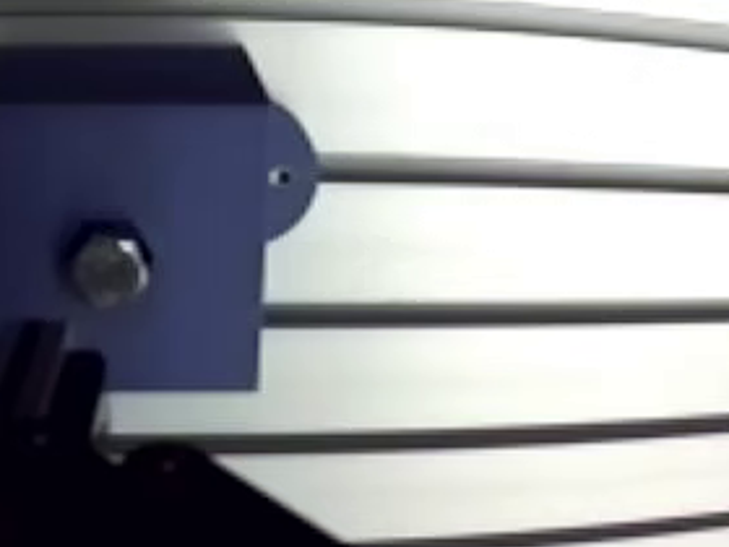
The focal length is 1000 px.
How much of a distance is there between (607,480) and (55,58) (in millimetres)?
259

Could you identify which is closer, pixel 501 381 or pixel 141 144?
pixel 141 144

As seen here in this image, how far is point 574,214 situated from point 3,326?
214mm

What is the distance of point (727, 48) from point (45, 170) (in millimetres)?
231

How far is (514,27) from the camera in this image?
305 mm

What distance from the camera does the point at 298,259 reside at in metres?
0.316

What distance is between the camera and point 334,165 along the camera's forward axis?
0.313 metres

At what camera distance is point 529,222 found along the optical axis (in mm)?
327

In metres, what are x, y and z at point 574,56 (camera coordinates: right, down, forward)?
(0.068, -0.068, 0.308)

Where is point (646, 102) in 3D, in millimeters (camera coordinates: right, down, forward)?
(95, -56, 319)

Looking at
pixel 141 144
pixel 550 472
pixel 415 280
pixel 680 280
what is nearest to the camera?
pixel 141 144

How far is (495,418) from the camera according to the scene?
14.06 inches

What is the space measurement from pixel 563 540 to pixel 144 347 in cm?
22.5

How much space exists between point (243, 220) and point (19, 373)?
9.2 cm

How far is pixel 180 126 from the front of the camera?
22.1cm

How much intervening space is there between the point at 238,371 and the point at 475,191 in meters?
0.110

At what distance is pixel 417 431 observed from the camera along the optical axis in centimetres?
36.1

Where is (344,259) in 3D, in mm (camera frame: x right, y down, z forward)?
(-6, -5, 319)

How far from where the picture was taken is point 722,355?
1.205 ft

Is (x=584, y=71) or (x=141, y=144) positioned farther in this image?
(x=584, y=71)

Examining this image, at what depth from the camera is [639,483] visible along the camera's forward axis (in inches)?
15.18

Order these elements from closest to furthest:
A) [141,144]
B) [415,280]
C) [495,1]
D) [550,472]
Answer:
[141,144]
[495,1]
[415,280]
[550,472]

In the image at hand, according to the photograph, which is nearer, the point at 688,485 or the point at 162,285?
the point at 162,285
